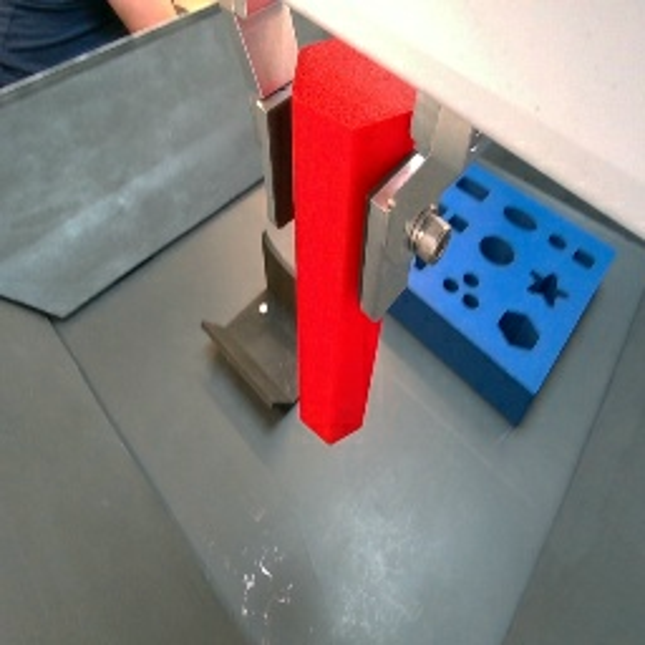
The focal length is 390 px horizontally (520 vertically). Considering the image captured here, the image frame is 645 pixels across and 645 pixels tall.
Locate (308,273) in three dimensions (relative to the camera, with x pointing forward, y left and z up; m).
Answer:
(0.148, 0.002, 0.014)

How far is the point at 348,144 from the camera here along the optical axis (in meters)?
0.107

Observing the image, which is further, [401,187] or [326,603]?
[326,603]

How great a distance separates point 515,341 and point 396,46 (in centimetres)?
44.2

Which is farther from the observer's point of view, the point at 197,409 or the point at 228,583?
the point at 197,409

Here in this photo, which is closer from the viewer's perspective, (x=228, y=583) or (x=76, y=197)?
(x=228, y=583)

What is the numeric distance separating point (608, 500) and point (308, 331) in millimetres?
335

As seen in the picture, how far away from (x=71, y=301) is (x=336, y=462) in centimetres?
37.0

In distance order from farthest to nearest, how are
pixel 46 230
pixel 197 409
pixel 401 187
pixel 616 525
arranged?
pixel 46 230, pixel 197 409, pixel 616 525, pixel 401 187

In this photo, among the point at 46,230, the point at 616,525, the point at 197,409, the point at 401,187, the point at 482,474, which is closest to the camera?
the point at 401,187

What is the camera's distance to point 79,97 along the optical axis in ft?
1.723

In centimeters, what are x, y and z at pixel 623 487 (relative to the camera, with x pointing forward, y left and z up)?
(34.3, -27.1, -10.9)

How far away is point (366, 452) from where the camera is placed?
0.405m

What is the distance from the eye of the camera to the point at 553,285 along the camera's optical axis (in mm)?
464

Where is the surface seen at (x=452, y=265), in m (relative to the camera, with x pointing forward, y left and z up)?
(0.470, -0.164, 0.051)

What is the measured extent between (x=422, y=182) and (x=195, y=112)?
57.5 centimetres

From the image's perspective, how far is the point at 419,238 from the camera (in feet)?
0.355

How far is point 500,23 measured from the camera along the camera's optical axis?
0.061 meters

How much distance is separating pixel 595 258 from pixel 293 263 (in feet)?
1.249

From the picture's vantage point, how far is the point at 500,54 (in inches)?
2.43

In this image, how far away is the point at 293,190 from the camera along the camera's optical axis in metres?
0.143

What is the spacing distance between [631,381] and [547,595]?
0.711ft

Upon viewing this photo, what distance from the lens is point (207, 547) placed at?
35.9 cm
